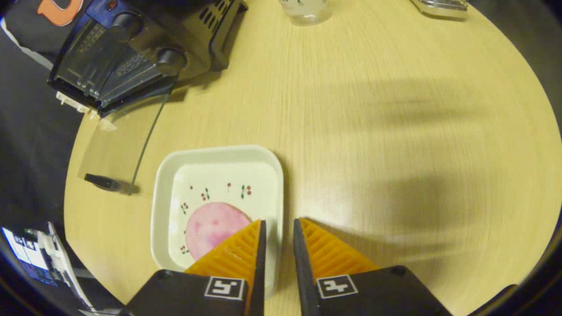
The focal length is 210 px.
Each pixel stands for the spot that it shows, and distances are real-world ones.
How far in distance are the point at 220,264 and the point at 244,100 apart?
182 mm

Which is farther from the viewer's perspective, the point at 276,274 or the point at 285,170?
the point at 285,170

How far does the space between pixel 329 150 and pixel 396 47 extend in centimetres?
14.8

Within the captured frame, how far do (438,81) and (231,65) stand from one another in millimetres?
247

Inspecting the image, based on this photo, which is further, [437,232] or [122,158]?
[122,158]

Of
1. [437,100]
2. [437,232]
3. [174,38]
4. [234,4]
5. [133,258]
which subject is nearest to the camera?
[437,232]

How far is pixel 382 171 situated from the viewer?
0.464 feet

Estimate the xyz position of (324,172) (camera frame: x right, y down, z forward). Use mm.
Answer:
(33, 13, 159)

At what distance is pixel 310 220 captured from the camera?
5.94 inches

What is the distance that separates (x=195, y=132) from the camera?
0.23 m

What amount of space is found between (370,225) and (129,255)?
0.33 metres

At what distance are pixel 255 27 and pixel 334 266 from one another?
1.130ft

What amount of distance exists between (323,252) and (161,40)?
256mm

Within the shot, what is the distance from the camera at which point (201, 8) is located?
187 mm

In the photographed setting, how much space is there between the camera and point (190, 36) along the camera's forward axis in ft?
0.58

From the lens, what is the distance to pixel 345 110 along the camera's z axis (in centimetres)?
16.7

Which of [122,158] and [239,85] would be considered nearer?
[239,85]

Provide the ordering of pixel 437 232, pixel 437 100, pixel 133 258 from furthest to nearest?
pixel 133 258, pixel 437 100, pixel 437 232

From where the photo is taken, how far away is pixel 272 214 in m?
0.16

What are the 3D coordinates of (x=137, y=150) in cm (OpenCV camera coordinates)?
(-22.4, -0.8, 27.1)

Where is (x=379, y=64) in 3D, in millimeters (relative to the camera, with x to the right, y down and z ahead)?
(96, -99, 167)

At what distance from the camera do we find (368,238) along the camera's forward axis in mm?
130

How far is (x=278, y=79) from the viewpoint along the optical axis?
0.21 metres
